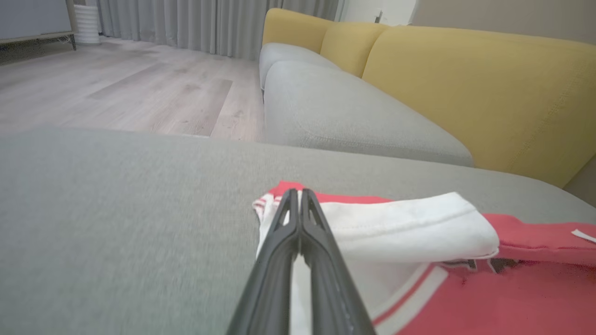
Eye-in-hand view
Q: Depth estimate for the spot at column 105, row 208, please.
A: About 183 millimetres.
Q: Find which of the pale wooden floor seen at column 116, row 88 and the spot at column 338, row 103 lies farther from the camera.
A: The pale wooden floor seen at column 116, row 88.
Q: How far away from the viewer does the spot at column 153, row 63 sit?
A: About 2035 millimetres.
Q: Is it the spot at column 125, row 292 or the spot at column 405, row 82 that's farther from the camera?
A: The spot at column 405, row 82.
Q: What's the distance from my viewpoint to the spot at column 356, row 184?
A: About 280 millimetres.
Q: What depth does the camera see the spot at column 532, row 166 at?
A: About 596 millimetres.
